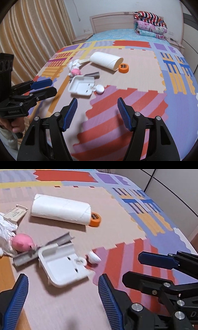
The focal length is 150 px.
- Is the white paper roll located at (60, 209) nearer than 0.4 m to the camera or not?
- yep
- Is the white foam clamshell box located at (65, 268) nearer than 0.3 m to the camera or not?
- yep
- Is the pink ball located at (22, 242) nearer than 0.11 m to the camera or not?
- nope
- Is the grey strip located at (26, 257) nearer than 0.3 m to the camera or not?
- yep
